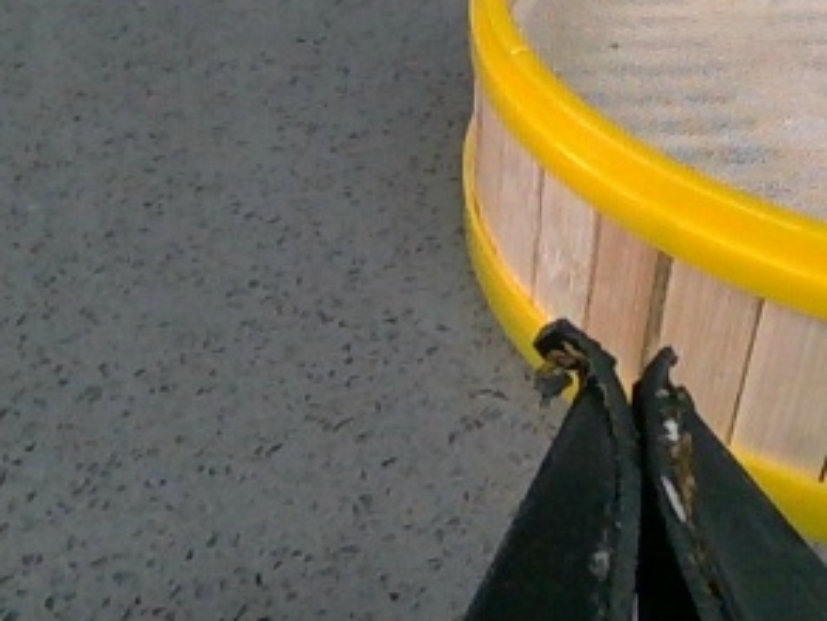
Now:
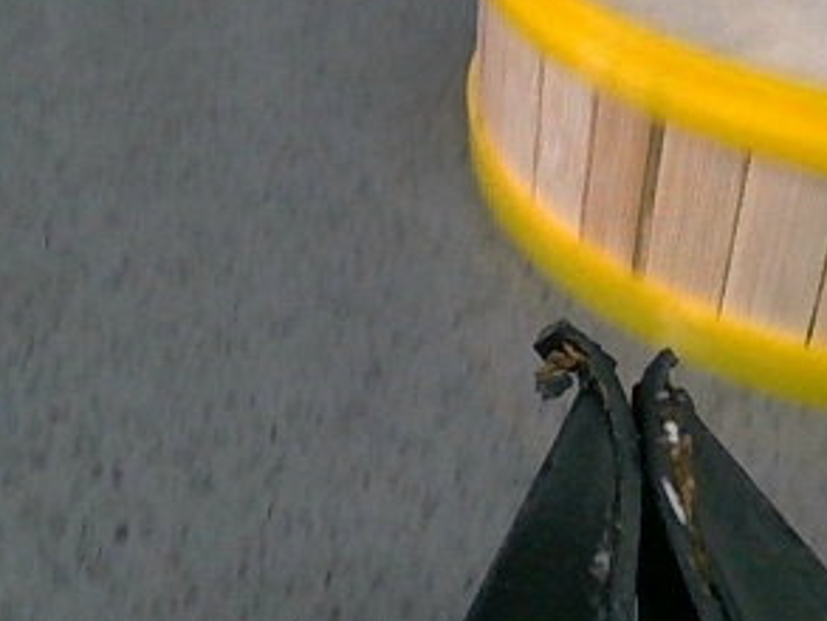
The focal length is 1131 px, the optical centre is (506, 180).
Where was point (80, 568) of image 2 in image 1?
out of view
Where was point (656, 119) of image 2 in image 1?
[662, 253]
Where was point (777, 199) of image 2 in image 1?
[792, 341]
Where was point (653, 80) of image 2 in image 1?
[660, 209]
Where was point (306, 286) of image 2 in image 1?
[293, 394]
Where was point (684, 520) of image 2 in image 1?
on the gripper
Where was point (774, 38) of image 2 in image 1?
[787, 108]
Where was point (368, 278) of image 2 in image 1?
[358, 383]
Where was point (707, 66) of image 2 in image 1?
[720, 198]
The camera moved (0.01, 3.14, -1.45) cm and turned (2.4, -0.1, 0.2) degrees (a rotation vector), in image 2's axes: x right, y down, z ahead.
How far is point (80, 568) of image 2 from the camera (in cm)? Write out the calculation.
Same point in image 1: out of view, so can't triangulate
Estimated depth ~ 18.3 cm
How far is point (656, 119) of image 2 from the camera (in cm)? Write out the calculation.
Same point in image 1: (662, 253)
Lens distortion: small
Corrected for the turn = (662, 253) rotated by (-2.4, 0.1, -0.2) degrees = (665, 300)
Parallax in y = 300 - 119 = 181 px
Pixels from centre = 300 - 180 = 120 px
Depth = (focal length * move down - pixels from centre * move ahead) / parallax = (1131 * 3.14 - 120 * (-1.45)) / 181 = (3551.34 - (-174)) / 181 = 3725.34 / 181 = 20.6 cm
